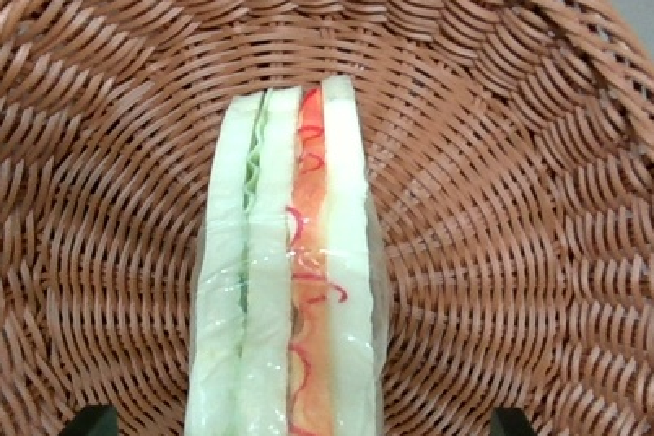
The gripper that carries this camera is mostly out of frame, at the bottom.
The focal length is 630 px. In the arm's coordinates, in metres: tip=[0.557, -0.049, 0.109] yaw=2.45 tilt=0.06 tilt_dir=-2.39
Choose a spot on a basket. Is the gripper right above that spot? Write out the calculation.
Basket: pixel (547, 142)
Where the gripper would land: (309, 417)
Error right in the picture ≈ 0.088 m
Error up in the picture ≈ 0.071 m
Picture right, in the arm's axes = (cos(yaw), sin(yaw)) = (cos(2.45), sin(2.45)) = (-0.770, 0.638)
Picture up, in the arm's axes = (-sin(yaw), cos(yaw)) = (-0.638, -0.770)
Move = error right × picture right + error up × picture up = 0.088 × (-0.770, 0.638) + 0.071 × (-0.638, -0.770) = (-0.113, 0.001) m
New position = tip + move = (0.557, -0.049) + (-0.113, 0.001) = (0.444, -0.048) m
Distance to move = √((-0.113)² + 0.001²) = 0.113 m
Lined up (within 0.02 m)? 0.113 ≥ 0.02, so no
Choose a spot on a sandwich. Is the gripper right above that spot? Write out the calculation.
Sandwich: pixel (288, 322)
Where the gripper would land: (309, 417)
Error right in the picture ≈ -0.005 m
Error up in the picture ≈ 0.025 m
Picture right, in the arm's axes = (cos(yaw), sin(yaw)) = (cos(2.45), sin(2.45)) = (-0.770, 0.638)
Picture up, in the arm's axes = (-sin(yaw), cos(yaw)) = (-0.638, -0.770)
Move = error right × picture right + error up × picture up = -0.005 × (-0.770, 0.638) + 0.025 × (-0.638, -0.770) = (-0.012, -0.022) m
New position = tip + move = (0.557, -0.049) + (-0.012, -0.022) = (0.545, -0.071) m
Distance to move = √((-0.012)² + (-0.022)²) = 0.025 m
Lined up (within 0.02 m)? 0.025 ≥ 0.02, so no
